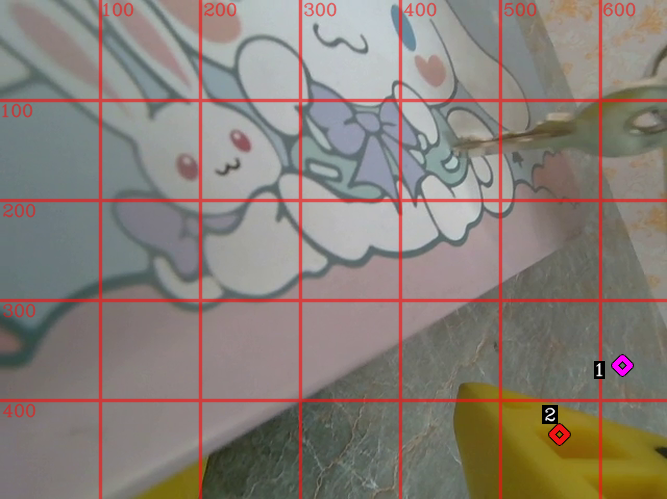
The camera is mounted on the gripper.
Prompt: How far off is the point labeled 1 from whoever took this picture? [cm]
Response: 31.7

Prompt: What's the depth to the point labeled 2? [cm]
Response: 7.1

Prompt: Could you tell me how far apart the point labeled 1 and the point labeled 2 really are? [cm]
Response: 31.6

